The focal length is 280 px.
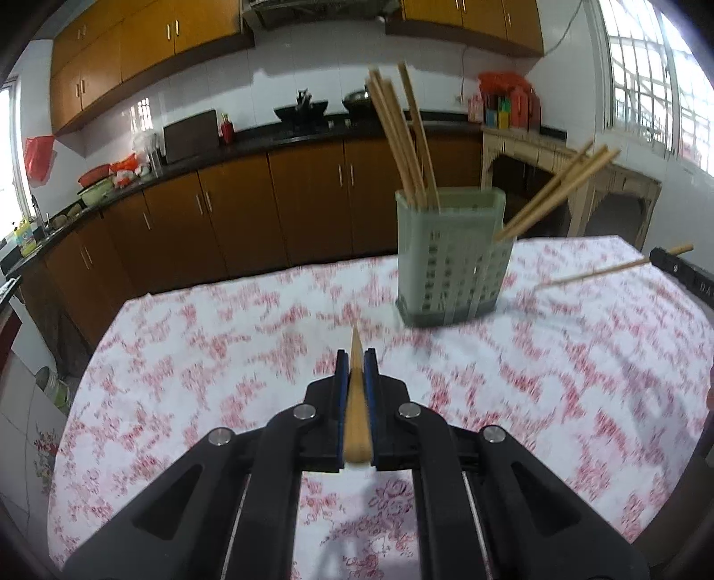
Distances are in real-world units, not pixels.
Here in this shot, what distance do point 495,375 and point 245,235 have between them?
1.43m

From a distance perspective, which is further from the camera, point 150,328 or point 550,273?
point 550,273

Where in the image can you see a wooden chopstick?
(356, 402)

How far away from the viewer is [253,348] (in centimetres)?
30.2

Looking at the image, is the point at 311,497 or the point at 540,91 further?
the point at 540,91

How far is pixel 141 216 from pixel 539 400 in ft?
5.84

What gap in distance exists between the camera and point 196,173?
1131 millimetres

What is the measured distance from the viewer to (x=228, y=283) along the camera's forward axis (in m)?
0.42

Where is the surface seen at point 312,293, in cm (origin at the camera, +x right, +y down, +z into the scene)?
(-6.2, 0.4, 37.9)

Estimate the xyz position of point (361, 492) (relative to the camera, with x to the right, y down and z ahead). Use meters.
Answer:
(0.004, 0.157, 0.171)

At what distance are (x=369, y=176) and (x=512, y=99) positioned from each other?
4.068ft

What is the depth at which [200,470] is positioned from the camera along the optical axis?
0.164 feet

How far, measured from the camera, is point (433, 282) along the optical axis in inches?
10.87

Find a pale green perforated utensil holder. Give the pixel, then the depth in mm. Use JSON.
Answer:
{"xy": [451, 259], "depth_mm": 259}

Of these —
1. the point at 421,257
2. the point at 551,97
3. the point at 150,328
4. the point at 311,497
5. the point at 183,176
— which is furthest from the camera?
the point at 551,97

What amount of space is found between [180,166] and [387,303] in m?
1.49

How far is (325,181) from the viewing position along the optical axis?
1.31 m

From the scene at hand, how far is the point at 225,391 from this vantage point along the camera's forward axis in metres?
0.25

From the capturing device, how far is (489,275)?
283 millimetres
